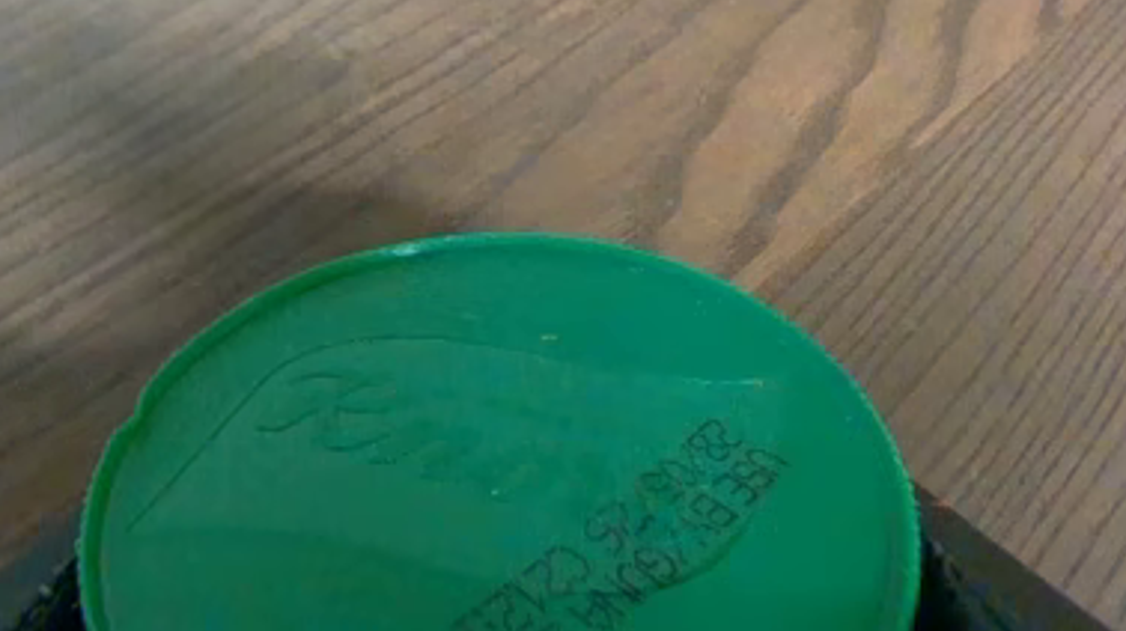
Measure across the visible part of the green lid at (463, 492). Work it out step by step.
True size ≈ 6.1 cm
Opposite edges: (90, 492), (910, 492)
Apparent size = 910 - 90 = 820 px
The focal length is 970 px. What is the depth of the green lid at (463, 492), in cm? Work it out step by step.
Distance from the camera = focal length × true size / apparent size = 970 × 6.1 / 820 = 7.2 cm
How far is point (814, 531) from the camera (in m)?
0.069
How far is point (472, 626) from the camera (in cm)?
6.4
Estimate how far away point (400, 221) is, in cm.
21.0
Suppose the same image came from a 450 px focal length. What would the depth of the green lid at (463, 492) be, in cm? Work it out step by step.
Distance from the camera = focal length × true size / apparent size = 450 × 6.1 / 820 = 3.3 cm
